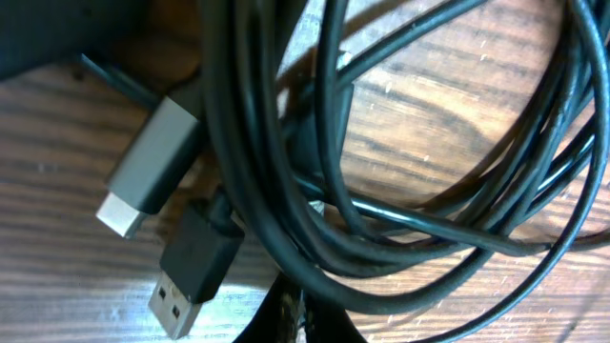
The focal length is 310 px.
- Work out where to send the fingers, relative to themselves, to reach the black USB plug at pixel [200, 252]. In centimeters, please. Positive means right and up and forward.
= -2.2, 2.7, -1.8
